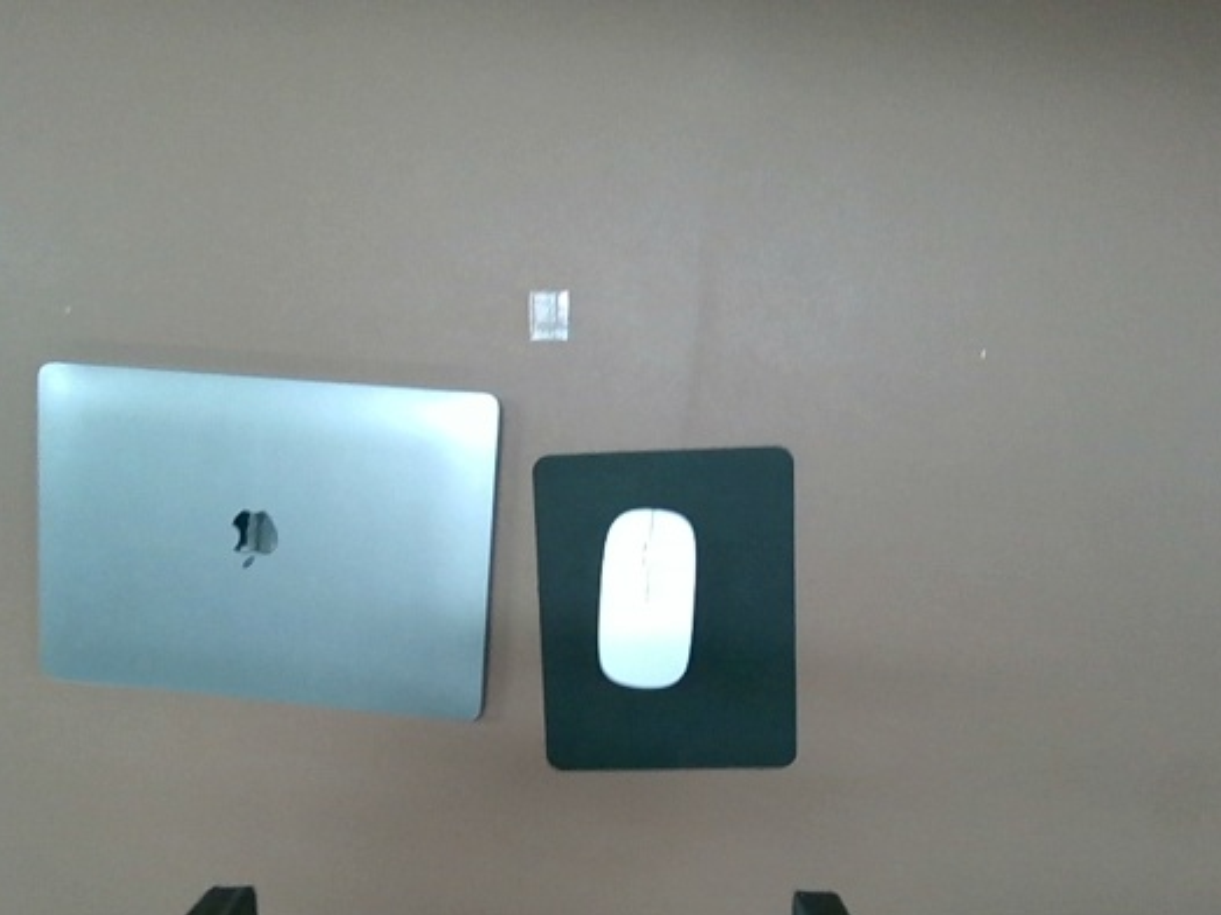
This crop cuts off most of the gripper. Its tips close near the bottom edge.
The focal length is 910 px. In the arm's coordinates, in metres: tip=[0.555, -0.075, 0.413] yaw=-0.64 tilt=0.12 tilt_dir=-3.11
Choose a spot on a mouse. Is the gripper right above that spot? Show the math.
Mouse: pixel (647, 594)
Where the gripper would land: (628, 562)
Gap right in the picture ≈ 0.013 m
Gap up in the picture ≈ -0.020 m
Picture right, in the arm's axes = (cos(yaw), sin(yaw)) = (cos(-0.64), sin(-0.64)) = (0.802, -0.597)
Picture up, in the arm's axes = (-sin(yaw), cos(yaw)) = (0.597, 0.802)
Move = gap right · picture right + gap up · picture up = 0.013 · (0.802, -0.597) + (-0.020) · (0.597, 0.802) = (-0.002, -0.024) m
New position = tip + move = (0.555, -0.075) + (-0.002, -0.024) = (0.553, -0.099) m
Distance to move = √((-0.002)² + (-0.024)²) = 0.024 m
Lined up (within 0.02 m)? 0.024 ≥ 0.02, so no
